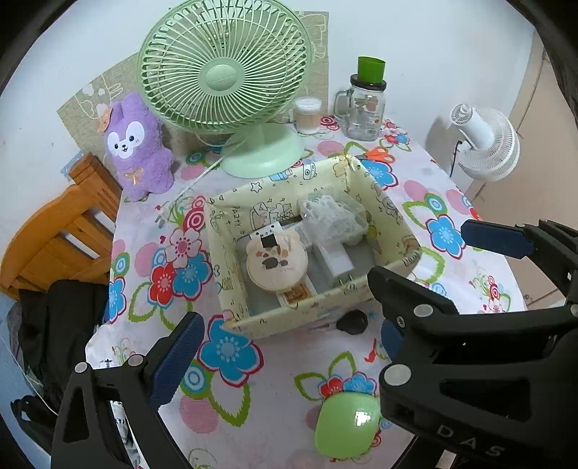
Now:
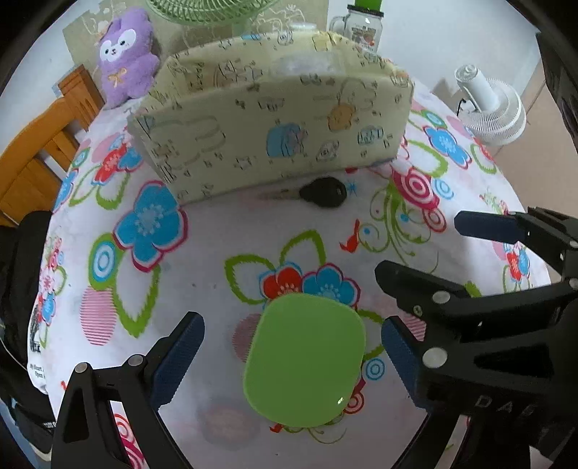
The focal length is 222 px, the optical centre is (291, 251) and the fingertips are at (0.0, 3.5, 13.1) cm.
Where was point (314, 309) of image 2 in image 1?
[351, 399]
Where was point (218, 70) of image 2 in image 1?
[253, 211]
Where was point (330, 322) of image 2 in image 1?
[360, 405]
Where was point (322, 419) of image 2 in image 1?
[358, 452]
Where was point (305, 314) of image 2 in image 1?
[346, 403]
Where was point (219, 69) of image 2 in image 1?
[254, 210]
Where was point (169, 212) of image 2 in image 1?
[244, 346]
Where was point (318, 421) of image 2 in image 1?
[356, 453]
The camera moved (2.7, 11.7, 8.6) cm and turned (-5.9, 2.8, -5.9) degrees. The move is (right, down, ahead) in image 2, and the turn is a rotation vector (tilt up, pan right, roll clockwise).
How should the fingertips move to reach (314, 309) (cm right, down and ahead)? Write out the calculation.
In image 1: (351, 399)
Lens distortion: too large to triangulate
Depth by eye ≈ 14.1 cm
Right of the camera = (x - centre x) · depth / focal length = (314 - 291) · 14.1 / 222 = 1.5 cm
Down from the camera = (y - centre y) · depth / focal length = (309 - 251) · 14.1 / 222 = 3.7 cm
Offset = (right, down, depth) - fingertips = (1.5, 3.7, 14.1) - (0.0, 3.5, 13.1) = (1.5, 0.2, 1.0) cm
Between the fingers? maybe
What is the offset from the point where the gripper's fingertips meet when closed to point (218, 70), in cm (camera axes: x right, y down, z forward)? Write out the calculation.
In image 1: (253, 211)
Lens distortion: too large to triangulate
Depth by eye ≈ 17.3 cm
Right of the camera ≈ -8.0 cm
Down from the camera ≈ -20.0 cm
Offset = (right, down, depth) - fingertips = (-8.0, -20.0, 17.3) - (0.0, 3.5, 13.1) = (-8.0, -23.5, 4.2) cm
Between the fingers? no
